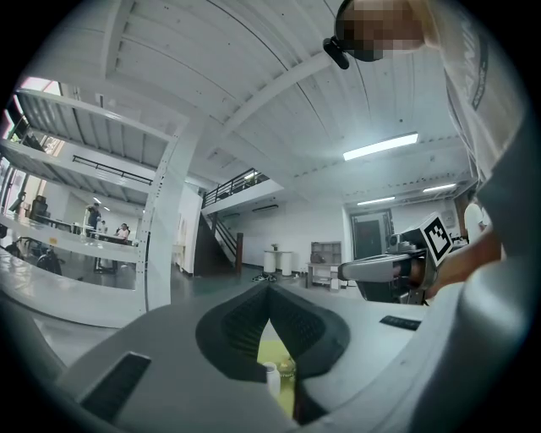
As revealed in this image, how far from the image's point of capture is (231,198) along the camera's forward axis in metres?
4.842

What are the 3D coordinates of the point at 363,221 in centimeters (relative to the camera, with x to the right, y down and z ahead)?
(455.8, 29.2, 544.9)

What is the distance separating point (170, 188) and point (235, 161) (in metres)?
6.646

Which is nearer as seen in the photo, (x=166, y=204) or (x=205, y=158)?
(x=166, y=204)

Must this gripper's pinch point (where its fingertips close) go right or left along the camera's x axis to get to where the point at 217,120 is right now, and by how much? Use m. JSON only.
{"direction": "left", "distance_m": 0.838}

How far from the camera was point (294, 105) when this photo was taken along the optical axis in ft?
4.529

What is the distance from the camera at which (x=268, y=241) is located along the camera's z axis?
15.684 feet

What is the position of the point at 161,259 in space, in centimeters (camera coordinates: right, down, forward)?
(-101.0, 40.1, 93.7)

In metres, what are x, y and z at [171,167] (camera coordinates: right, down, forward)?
(-1.057, -0.521, 1.102)

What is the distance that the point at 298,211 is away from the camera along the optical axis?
14.170 ft

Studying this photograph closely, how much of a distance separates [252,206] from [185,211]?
2568 millimetres

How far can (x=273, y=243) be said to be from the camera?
461.1cm

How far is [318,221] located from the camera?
3845mm

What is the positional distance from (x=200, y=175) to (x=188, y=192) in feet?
12.350

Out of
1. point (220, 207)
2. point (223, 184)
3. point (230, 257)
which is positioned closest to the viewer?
point (230, 257)

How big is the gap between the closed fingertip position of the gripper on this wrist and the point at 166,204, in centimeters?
140.7

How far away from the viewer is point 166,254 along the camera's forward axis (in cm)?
97.9

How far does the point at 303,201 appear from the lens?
4319 millimetres

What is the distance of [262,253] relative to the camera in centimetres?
481.4

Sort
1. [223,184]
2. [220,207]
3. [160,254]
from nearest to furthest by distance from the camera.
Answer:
[160,254] < [220,207] < [223,184]

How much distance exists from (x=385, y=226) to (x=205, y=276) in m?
7.303

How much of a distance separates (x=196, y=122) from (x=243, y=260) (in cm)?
507.6

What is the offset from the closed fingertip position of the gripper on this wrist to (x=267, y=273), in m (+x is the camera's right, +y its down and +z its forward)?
(-0.117, 1.815, 3.815)

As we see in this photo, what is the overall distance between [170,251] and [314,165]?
9.656 feet

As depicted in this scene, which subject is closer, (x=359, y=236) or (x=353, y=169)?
(x=353, y=169)

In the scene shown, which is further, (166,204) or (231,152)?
(231,152)

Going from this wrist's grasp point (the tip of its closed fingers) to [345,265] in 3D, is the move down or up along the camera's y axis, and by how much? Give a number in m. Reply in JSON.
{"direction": "down", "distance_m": 0.024}
